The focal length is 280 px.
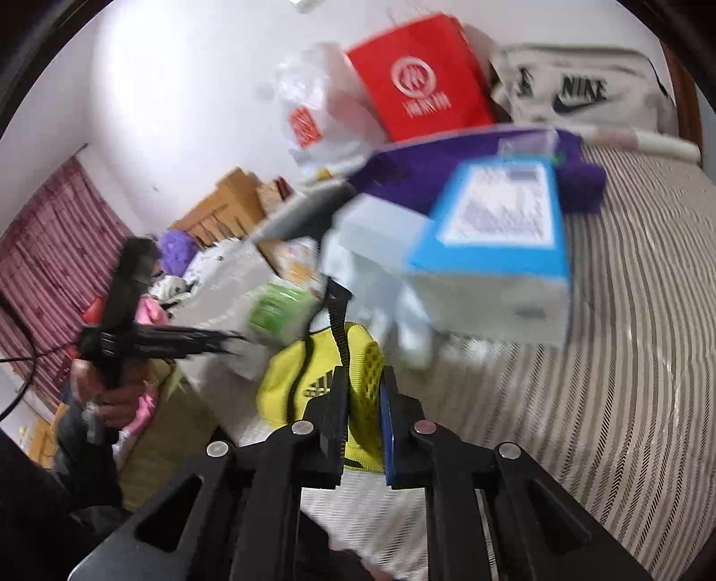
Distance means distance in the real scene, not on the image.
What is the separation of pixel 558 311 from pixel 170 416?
118.4cm

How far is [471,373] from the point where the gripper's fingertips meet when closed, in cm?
6.6

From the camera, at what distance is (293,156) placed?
0.634 m

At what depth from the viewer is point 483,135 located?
34.9 centimetres

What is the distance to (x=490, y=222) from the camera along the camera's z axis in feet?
0.456

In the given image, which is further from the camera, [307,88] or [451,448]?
[307,88]

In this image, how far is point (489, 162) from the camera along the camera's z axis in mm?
199

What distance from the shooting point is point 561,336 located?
4.78 inches

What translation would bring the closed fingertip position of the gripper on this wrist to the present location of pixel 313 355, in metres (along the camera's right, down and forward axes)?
(-0.031, -0.006, 0.030)

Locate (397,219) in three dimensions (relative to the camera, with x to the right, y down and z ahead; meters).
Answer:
(0.024, -0.062, 0.196)

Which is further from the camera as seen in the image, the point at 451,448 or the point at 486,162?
the point at 486,162

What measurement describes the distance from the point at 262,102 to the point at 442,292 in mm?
950

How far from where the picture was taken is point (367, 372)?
0.117 metres

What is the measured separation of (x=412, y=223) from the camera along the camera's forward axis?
193 millimetres

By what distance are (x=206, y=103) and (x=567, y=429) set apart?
1344 millimetres

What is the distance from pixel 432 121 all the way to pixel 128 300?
1.874ft

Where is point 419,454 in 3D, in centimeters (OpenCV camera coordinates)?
(1.6, 4.4, 7.1)

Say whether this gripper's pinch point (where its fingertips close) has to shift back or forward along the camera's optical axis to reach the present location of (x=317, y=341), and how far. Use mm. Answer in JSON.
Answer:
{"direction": "forward", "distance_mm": 38}

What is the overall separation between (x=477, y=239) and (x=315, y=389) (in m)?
0.115

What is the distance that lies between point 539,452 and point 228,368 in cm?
28.0

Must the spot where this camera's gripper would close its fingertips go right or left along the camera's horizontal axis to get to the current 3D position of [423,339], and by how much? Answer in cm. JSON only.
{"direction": "right", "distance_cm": 3.8}

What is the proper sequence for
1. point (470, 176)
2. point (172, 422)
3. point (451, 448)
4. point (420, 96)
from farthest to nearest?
point (172, 422) → point (420, 96) → point (470, 176) → point (451, 448)

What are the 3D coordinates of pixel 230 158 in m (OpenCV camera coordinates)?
(-0.580, -0.636, 0.979)

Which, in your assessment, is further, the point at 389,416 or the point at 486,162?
the point at 486,162

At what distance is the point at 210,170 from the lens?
110.0 centimetres

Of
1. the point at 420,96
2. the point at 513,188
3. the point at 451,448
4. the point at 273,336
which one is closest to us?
the point at 451,448

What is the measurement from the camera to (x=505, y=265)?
115 millimetres
